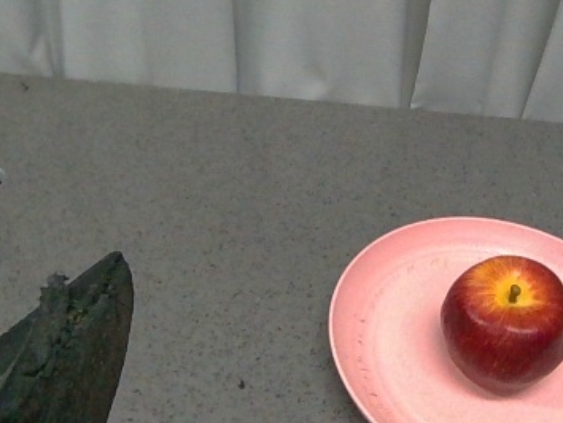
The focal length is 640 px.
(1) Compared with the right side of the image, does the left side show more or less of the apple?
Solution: less
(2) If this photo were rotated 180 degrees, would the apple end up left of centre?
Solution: yes
